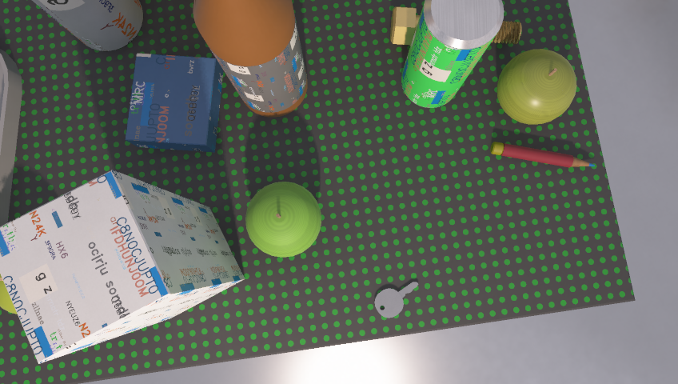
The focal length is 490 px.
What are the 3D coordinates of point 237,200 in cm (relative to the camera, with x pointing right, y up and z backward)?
(-9.1, -0.8, -43.7)

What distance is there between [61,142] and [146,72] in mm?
107

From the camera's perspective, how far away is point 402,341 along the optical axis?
105.0cm

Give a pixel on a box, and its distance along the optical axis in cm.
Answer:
[175,102], 42.0 cm

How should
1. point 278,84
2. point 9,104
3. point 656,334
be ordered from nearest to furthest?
point 278,84 < point 9,104 < point 656,334

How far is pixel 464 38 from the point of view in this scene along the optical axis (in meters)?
0.32

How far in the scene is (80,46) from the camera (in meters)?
0.46

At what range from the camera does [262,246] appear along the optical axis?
0.39m

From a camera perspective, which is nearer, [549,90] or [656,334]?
[549,90]

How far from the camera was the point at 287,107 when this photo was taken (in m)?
0.43

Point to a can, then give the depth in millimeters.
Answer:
[448, 47], 321 millimeters

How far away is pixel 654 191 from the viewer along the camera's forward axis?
1090 millimetres

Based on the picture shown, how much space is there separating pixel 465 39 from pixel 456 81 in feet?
0.22

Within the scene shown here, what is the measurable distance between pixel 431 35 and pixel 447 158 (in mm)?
144

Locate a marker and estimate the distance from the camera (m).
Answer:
(536, 155), 0.429 m

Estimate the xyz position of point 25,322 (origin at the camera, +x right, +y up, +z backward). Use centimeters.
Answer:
(-15.6, -6.4, -24.1)

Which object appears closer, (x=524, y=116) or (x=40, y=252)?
(x=40, y=252)

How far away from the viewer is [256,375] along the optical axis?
104.3cm

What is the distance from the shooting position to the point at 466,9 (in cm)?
31.8

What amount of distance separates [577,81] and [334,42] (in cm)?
22.8
